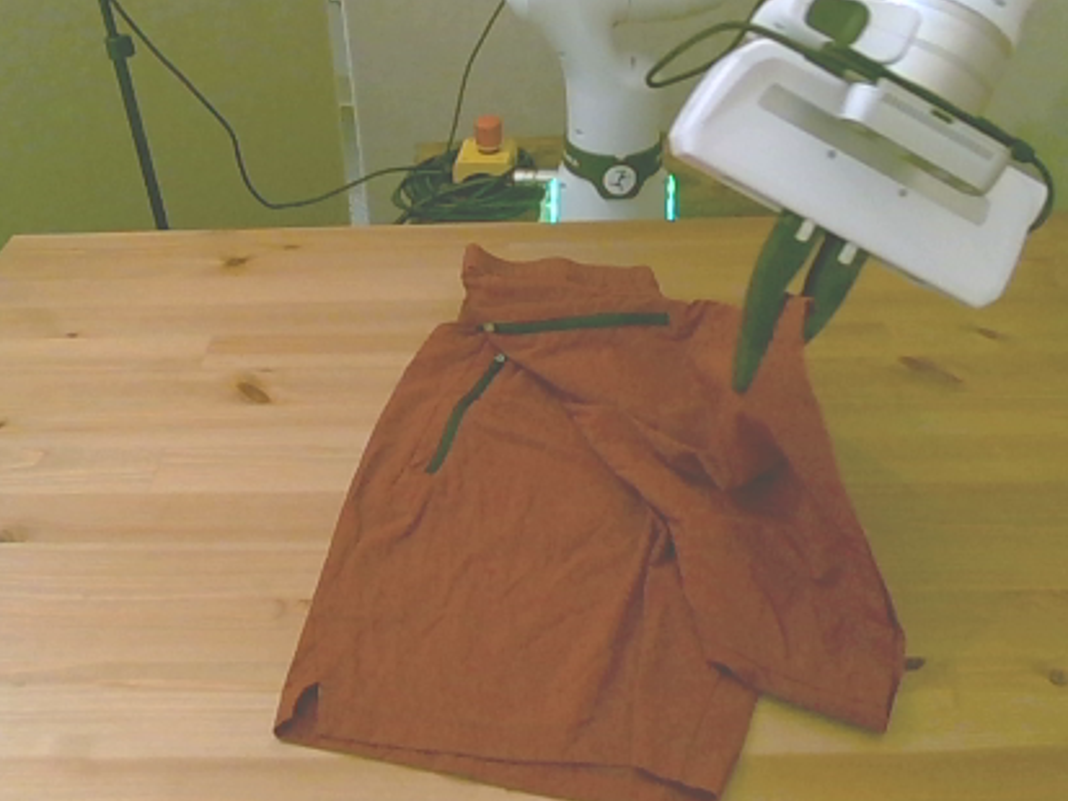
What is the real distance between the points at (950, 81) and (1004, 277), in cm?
11.3
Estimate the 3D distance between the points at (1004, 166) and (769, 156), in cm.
12.6
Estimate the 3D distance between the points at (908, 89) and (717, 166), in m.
0.102
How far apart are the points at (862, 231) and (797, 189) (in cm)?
4.2
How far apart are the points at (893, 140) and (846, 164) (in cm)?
2.9
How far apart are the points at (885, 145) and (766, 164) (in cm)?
6.5
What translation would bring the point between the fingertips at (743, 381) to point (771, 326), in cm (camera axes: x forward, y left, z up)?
-1.3, -1.2, 3.0
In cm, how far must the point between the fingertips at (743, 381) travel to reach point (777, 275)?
6.2
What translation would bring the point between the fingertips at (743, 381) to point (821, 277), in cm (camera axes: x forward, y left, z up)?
-1.5, -3.8, 5.7
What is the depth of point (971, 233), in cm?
53.6
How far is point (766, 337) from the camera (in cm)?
54.5
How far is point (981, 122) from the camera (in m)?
0.544
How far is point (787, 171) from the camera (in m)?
0.530
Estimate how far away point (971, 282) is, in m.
0.539
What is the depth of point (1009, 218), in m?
0.536
